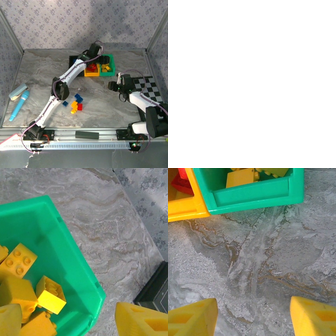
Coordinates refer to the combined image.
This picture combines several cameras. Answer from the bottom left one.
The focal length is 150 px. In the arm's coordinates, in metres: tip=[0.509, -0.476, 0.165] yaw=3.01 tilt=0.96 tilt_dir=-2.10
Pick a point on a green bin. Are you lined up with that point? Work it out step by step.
Green bin: pixel (71, 253)
Spot straight below the gripper: (26, 315)
Offset right in the image ≈ 0.037 m
Offset up in the image ≈ 0.067 m
Image right, in the arm's axes = (cos(yaw), sin(yaw)) = (cos(3.01), sin(3.01)) = (-0.991, 0.131)
Image up, in the arm's axes = (-sin(yaw), cos(yaw)) = (-0.131, -0.991)
Move = offset right × image right + offset up × image up = 0.037 × (-0.991, 0.131) + 0.067 × (-0.131, -0.991) = (-0.045, -0.062) m
New position = tip + move = (0.509, -0.476) + (-0.045, -0.062) = (0.464, -0.538) m
Length of the move = √((-0.045)² + (-0.062)²) = 0.077 m
Lined up (within 0.02 m)? 0.077 ≥ 0.02, so no
